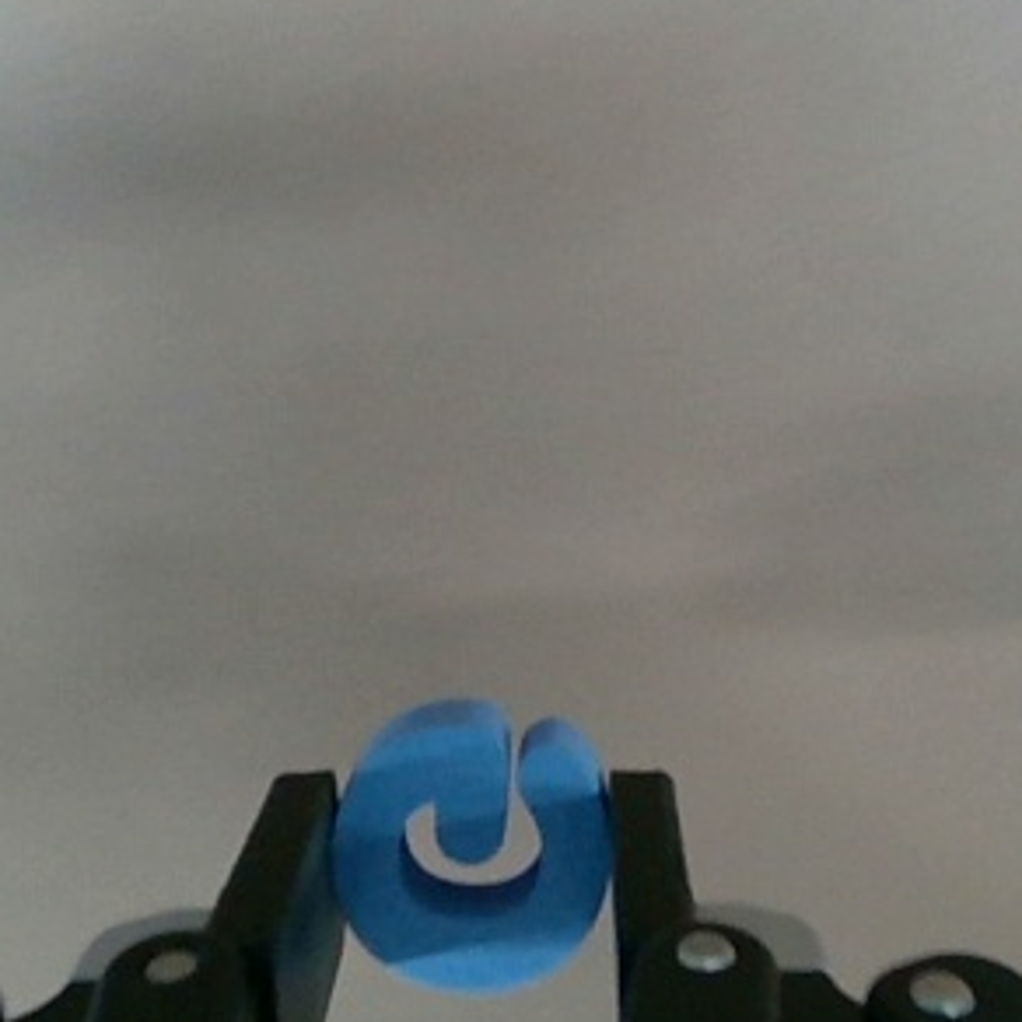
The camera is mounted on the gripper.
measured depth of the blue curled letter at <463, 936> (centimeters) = 14
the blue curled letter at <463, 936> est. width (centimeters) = 3
